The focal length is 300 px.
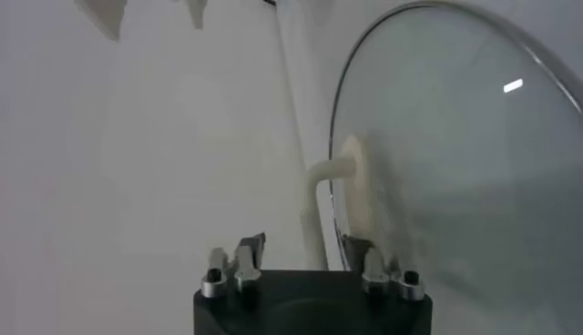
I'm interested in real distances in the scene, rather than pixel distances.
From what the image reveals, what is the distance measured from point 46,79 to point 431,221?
1.893 feet

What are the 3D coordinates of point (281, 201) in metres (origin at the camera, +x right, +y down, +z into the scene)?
(-0.020, 0.055, 0.505)

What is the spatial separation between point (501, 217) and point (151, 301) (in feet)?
1.52

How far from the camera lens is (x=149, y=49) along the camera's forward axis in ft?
1.66

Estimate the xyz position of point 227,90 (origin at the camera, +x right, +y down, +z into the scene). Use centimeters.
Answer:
(-11.4, -13.5, 51.8)

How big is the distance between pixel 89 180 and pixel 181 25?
0.30 m

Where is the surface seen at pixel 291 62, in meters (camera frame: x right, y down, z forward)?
(-0.002, -0.167, 0.471)

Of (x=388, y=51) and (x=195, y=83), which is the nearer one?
(x=388, y=51)

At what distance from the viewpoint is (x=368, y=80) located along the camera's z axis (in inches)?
9.45

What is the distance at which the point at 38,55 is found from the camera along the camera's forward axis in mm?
471

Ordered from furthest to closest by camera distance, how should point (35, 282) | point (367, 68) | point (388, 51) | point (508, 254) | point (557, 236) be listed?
point (35, 282) → point (367, 68) → point (388, 51) → point (508, 254) → point (557, 236)

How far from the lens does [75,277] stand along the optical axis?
1.393ft

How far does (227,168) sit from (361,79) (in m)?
0.30

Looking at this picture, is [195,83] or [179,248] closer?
[179,248]

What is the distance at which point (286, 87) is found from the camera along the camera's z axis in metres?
0.53

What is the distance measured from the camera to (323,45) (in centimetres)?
32.2

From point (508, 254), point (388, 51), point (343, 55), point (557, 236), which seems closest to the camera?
point (557, 236)

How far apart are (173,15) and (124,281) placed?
450mm

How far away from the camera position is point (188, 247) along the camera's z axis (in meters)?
0.46

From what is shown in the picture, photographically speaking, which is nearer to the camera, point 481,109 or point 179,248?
point 481,109

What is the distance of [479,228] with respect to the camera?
0.15m

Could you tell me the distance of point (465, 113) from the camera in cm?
14.9

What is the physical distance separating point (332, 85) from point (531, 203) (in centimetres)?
22.7
